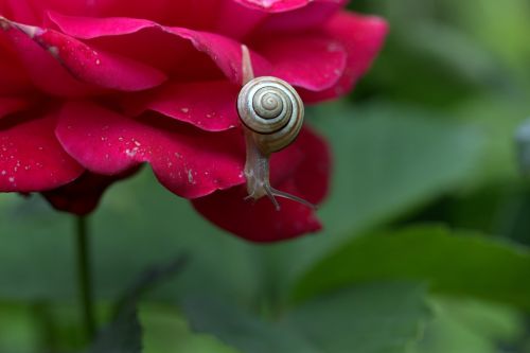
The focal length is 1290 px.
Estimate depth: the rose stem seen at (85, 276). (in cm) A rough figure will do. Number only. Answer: 39
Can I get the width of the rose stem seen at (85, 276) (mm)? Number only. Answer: 4
